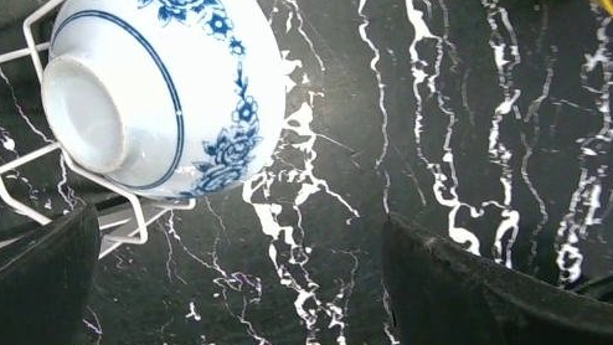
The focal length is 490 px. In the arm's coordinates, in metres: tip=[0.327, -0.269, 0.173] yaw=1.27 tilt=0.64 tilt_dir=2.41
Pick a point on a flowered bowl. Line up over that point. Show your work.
Flowered bowl: at (165, 80)
Where the gripper would land: (203, 172)
Gap right in the picture: about -0.015 m
Gap up in the picture: about 0.037 m
Picture right, in the arm's axes = (cos(yaw), sin(yaw)) = (cos(1.27), sin(1.27)) = (0.296, 0.955)
Picture up, in the arm's axes = (-sin(yaw), cos(yaw)) = (-0.955, 0.296)
Move = gap right * picture right + gap up * picture up = -0.015 * (0.296, 0.955) + 0.037 * (-0.955, 0.296) = (-0.040, -0.003) m
New position = tip + move = (0.327, -0.269) + (-0.040, -0.003) = (0.287, -0.272) m
Length of the move = sqrt((-0.040)^2 + (-0.003)^2) = 0.040 m
Lined up before moving (within 0.02 m)? 0.040 >= 0.02, so no
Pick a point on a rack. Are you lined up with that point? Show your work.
Rack: at (123, 224)
Where the gripper would land: (203, 172)
Gap right in the picture: about -0.029 m
Gap up in the picture: about -0.066 m
Picture right, in the arm's axes = (cos(yaw), sin(yaw)) = (cos(1.27), sin(1.27)) = (0.296, 0.955)
Picture up, in the arm's axes = (-sin(yaw), cos(yaw)) = (-0.955, 0.296)
Move = gap right * picture right + gap up * picture up = -0.029 * (0.296, 0.955) + (-0.066) * (-0.955, 0.296) = (0.054, -0.047) m
New position = tip + move = (0.327, -0.269) + (0.054, -0.047) = (0.381, -0.316) m
Length of the move = sqrt(0.054^2 + (-0.047)^2) = 0.072 m
Lined up (within 0.02 m)? 0.072 >= 0.02, so no
